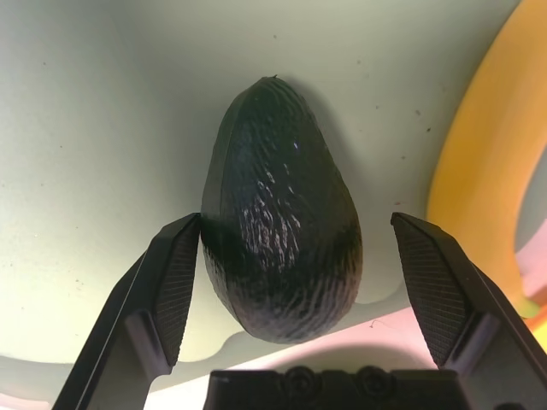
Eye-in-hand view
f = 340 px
I need to know which of the surface at (227, 225) and the surface at (520, 383) is farther from the camera.
The surface at (227, 225)
How far away does the surface at (16, 331) sit from the point where this was shot? A rough figure will do. Write numbers in words.
Seventeen centimetres
how far behind the dark green avocado at (278, 231), depth-wise, is the surface at (397, 90)? A rough figure will do. Write numbers in words.
Four centimetres
